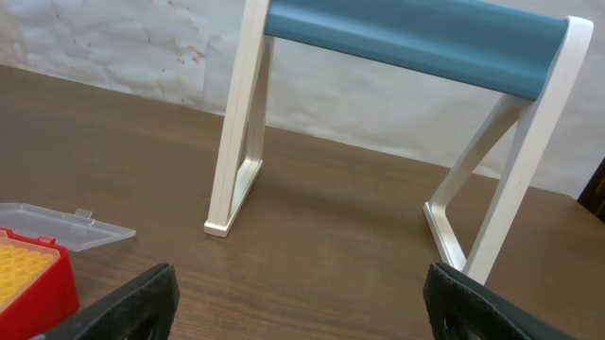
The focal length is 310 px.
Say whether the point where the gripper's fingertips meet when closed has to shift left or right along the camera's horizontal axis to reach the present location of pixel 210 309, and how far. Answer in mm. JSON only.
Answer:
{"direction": "left", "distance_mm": 78}

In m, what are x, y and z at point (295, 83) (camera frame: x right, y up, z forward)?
(-0.010, 0.170, 0.592)

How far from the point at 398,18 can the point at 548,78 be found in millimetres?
141

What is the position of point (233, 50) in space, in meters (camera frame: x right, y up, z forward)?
(-0.123, 0.226, 0.572)

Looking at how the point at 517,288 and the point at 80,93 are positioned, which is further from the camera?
the point at 80,93

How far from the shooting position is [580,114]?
562 millimetres

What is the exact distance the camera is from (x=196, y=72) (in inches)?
23.43

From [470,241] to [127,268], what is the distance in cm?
42.3

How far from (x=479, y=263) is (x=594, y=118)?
0.46 metres

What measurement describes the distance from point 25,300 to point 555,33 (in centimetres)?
43.5

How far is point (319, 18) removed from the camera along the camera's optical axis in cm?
27.8

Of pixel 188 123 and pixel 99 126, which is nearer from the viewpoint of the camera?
pixel 99 126

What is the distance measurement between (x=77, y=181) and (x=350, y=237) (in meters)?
0.34

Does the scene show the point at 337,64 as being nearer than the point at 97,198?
No

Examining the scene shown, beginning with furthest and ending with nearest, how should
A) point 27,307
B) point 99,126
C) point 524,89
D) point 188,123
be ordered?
1. point 188,123
2. point 99,126
3. point 524,89
4. point 27,307

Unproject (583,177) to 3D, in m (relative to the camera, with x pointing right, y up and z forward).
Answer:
(0.567, -0.009, 0.616)

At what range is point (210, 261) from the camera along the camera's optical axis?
0.31 meters

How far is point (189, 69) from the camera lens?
594mm

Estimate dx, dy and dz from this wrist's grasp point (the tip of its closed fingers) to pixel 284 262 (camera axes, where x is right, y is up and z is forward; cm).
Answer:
(-1.8, -6.5, 22.9)

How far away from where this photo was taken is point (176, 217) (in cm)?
35.3

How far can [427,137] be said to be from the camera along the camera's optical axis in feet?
2.02

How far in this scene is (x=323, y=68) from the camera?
1.887ft

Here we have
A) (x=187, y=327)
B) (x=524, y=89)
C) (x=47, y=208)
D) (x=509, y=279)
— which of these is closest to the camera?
(x=187, y=327)

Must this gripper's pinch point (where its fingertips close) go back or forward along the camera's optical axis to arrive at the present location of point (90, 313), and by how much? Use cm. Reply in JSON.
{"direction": "back", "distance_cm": 3.2}

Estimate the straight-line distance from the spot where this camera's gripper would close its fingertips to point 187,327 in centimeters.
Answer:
19.9

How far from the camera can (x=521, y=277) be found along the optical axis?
387 mm

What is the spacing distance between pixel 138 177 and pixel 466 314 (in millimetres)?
414
